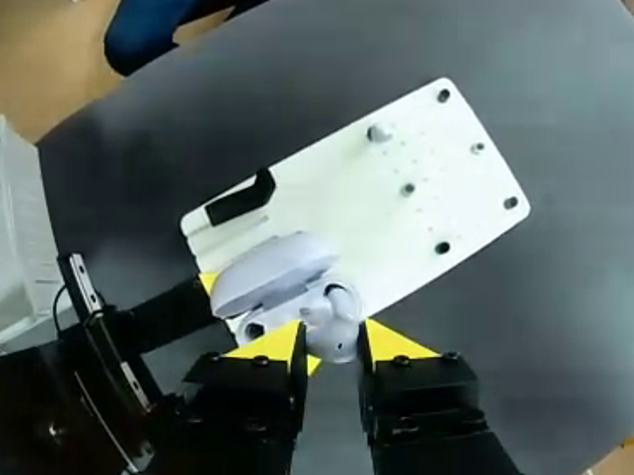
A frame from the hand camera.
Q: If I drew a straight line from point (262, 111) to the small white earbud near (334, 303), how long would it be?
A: 26.9 centimetres
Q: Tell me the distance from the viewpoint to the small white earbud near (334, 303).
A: 11.8 centimetres
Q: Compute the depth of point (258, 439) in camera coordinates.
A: 7.1 centimetres
